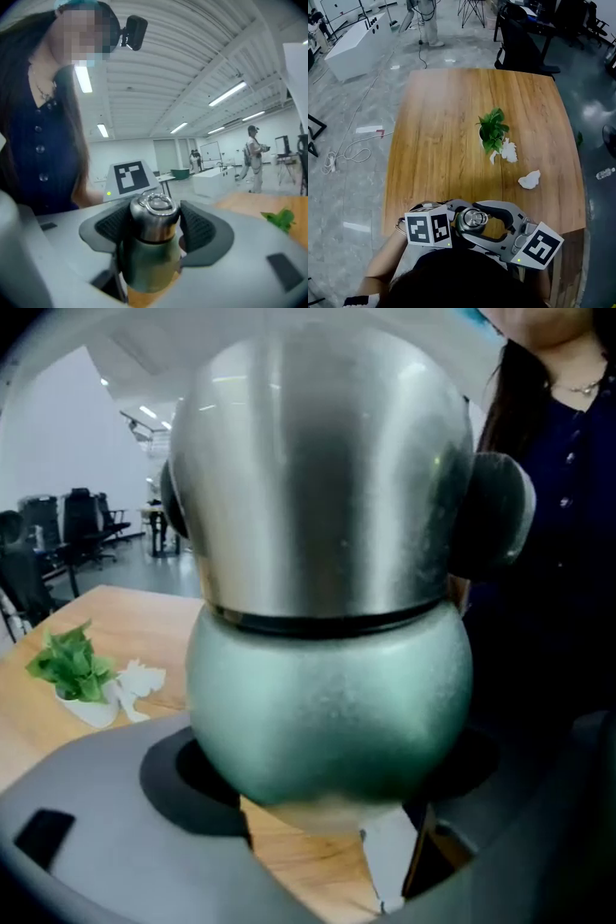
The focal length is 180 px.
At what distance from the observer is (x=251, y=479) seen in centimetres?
3.1

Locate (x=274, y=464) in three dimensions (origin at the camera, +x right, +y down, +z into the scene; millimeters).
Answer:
(-7, -29, 29)

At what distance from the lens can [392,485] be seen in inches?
1.17

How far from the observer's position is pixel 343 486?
3.0cm

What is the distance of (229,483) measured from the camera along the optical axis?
32 millimetres

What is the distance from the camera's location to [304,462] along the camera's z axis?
0.093ft

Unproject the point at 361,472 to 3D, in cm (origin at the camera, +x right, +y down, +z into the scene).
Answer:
(1.0, -2.8, 2.9)

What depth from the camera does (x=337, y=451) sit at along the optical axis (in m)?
0.027

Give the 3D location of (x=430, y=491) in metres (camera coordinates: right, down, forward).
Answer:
(0.028, -0.029, 0.032)

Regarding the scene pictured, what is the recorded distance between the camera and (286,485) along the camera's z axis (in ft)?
0.101

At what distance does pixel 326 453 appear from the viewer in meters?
0.027

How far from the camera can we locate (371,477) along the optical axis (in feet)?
0.095
